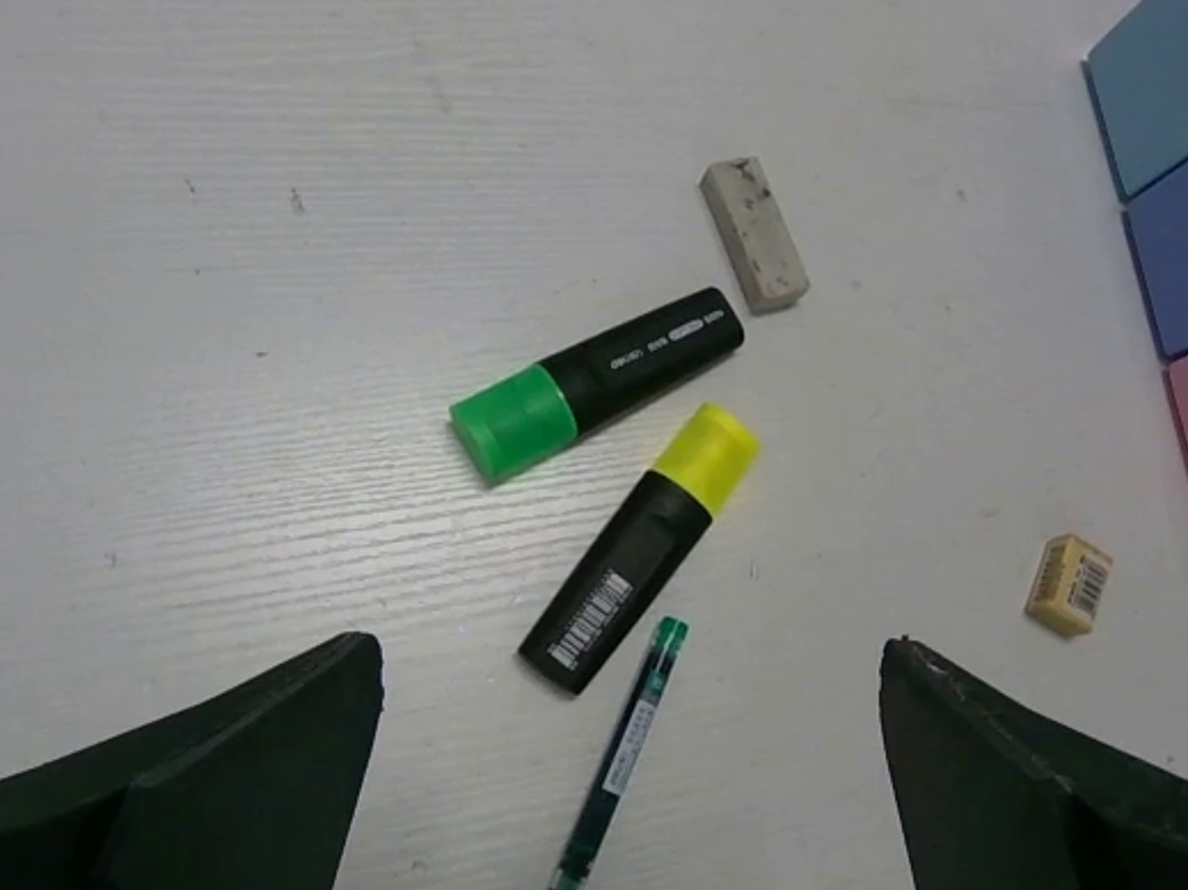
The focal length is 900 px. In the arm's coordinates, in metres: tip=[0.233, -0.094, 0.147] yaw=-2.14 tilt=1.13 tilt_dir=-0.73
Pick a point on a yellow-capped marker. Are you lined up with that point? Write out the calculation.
Yellow-capped marker: at (639, 550)
Going straight down, the gripper lands at: (501, 703)
Gap right in the image: about 0.039 m
Gap up in the image: about 0.048 m
Image right, in the arm's axes = (cos(yaw), sin(yaw)) = (cos(-2.14), sin(-2.14)) = (-0.539, -0.842)
Image up, in the arm's axes = (-sin(yaw), cos(yaw)) = (0.842, -0.539)
Move = gap right * image right + gap up * image up = 0.039 * (-0.539, -0.842) + 0.048 * (0.842, -0.539) = (0.019, -0.059) m
New position = tip + move = (0.233, -0.094) + (0.019, -0.059) = (0.252, -0.153) m
Length of the move = sqrt(0.019^2 + (-0.059)^2) = 0.062 m
Lined up (within 0.02 m)? 0.062 >= 0.02, so no
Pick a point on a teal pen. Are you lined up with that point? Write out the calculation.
Teal pen: at (607, 790)
Going straight down, the gripper lands at: (501, 703)
Gap right in the image: about 0.033 m
Gap up in the image: about -0.026 m
Image right, in the arm's axes = (cos(yaw), sin(yaw)) = (cos(-2.14), sin(-2.14)) = (-0.539, -0.842)
Image up, in the arm's axes = (-sin(yaw), cos(yaw)) = (0.842, -0.539)
Move = gap right * image right + gap up * image up = 0.033 * (-0.539, -0.842) + (-0.026) * (0.842, -0.539) = (-0.040, -0.014) m
New position = tip + move = (0.233, -0.094) + (-0.040, -0.014) = (0.193, -0.108) m
Length of the move = sqrt((-0.040)^2 + (-0.014)^2) = 0.042 m
Lined up (within 0.02 m)? 0.042 >= 0.02, so no
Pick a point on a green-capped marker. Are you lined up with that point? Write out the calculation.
Green-capped marker: at (596, 383)
Going straight down, the gripper lands at: (501, 703)
Gap right in the image: about 0.024 m
Gap up in the image: about 0.101 m
Image right, in the arm's axes = (cos(yaw), sin(yaw)) = (cos(-2.14), sin(-2.14)) = (-0.539, -0.842)
Image up, in the arm's axes = (-sin(yaw), cos(yaw)) = (0.842, -0.539)
Move = gap right * image right + gap up * image up = 0.024 * (-0.539, -0.842) + 0.101 * (0.842, -0.539) = (0.072, -0.075) m
New position = tip + move = (0.233, -0.094) + (0.072, -0.075) = (0.305, -0.169) m
Length of the move = sqrt(0.072^2 + (-0.075)^2) = 0.104 m
Lined up (within 0.02 m)? 0.104 >= 0.02, so no
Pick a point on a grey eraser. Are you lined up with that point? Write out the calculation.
Grey eraser: at (754, 232)
Going straight down, the gripper lands at: (501, 703)
Gap right in the image: about 0.081 m
Gap up in the image: about 0.167 m
Image right, in the arm's axes = (cos(yaw), sin(yaw)) = (cos(-2.14), sin(-2.14)) = (-0.539, -0.842)
Image up, in the arm's axes = (-sin(yaw), cos(yaw)) = (0.842, -0.539)
Move = gap right * image right + gap up * image up = 0.081 * (-0.539, -0.842) + 0.167 * (0.842, -0.539) = (0.097, -0.158) m
New position = tip + move = (0.233, -0.094) + (0.097, -0.158) = (0.330, -0.252) m
Length of the move = sqrt(0.097^2 + (-0.158)^2) = 0.185 m
Lined up (within 0.02 m)? 0.185 >= 0.02, so no
